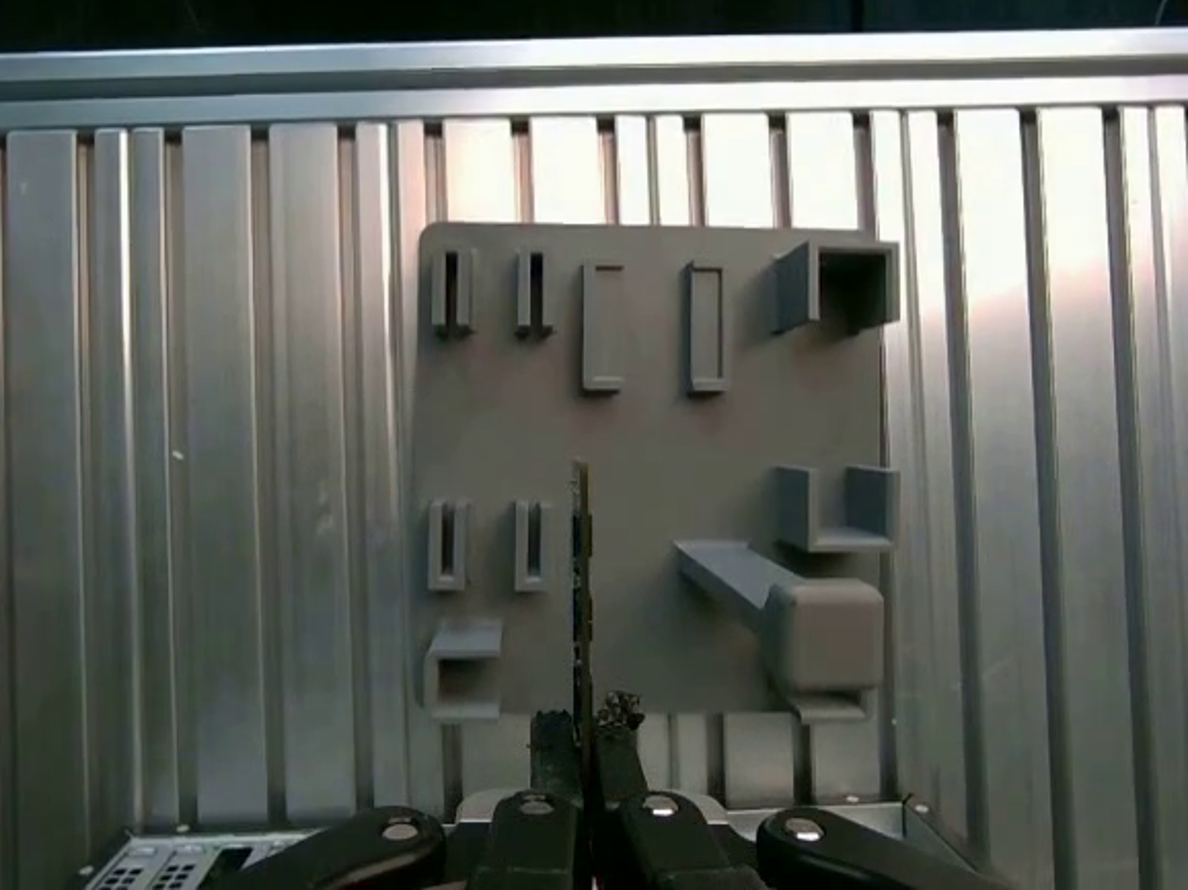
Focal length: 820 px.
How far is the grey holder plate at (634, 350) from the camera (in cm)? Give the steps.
True size ≈ 21.3 cm
Edges: (648, 707), (657, 228)
Size in pixels = √((657 − 648)² + (707 − 228)²) = 479 px
Depth = focal length × true size ÷ size in pixels = 820 × 21.3 ÷ 479 = 36.5 cm
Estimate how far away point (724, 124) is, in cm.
37.4
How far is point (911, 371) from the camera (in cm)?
37.1
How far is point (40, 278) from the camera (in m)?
0.36
